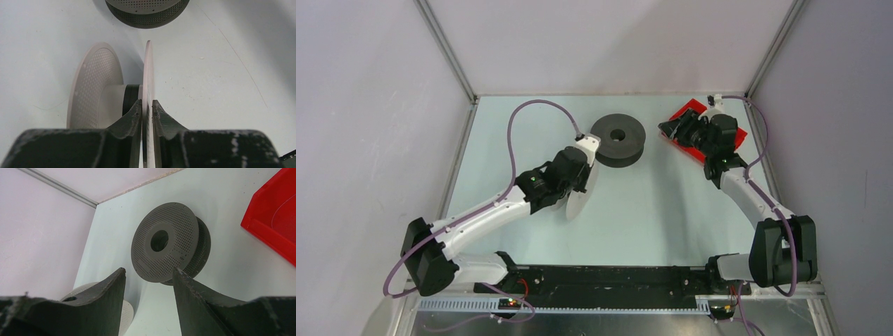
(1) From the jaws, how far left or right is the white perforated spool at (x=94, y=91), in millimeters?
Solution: left by 63 mm
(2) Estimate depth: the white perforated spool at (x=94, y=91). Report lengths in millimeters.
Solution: approx. 177 mm
